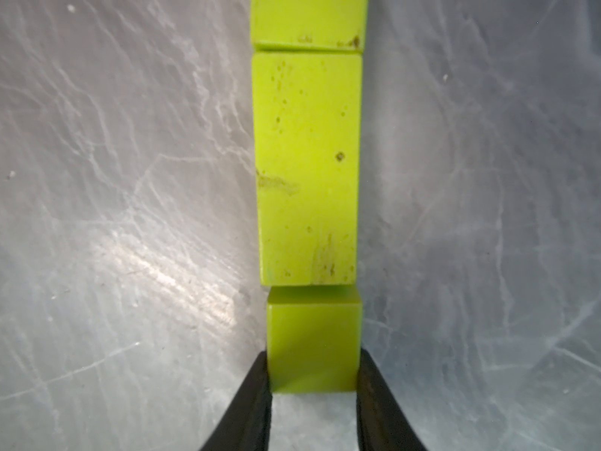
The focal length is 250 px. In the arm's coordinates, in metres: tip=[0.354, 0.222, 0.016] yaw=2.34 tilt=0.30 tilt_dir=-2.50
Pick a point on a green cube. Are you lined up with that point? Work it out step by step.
Green cube: at (315, 336)
Going straight down, the gripper lands at: (316, 364)
Gap right in the image ≈ 0.000 m
Gap up in the image ≈ 0.018 m
Image right, in the arm's axes = (cos(yaw), sin(yaw)) = (cos(2.34), sin(2.34)) = (-0.696, 0.718)
Image up, in the arm's axes = (-sin(yaw), cos(yaw)) = (-0.718, -0.696)
Move = gap right · image right + gap up · image up = 0.000 · (-0.696, 0.718) + 0.018 · (-0.718, -0.696) = (-0.013, -0.013) m
Goal = tip + move = (0.354, 0.222) + (-0.013, -0.013) = (0.341, 0.209) m
Distance to move = √((-0.013)² + (-0.013)²) = 0.018 m
Lined up (within 0.02 m)? 0.018 < 0.02, so yes
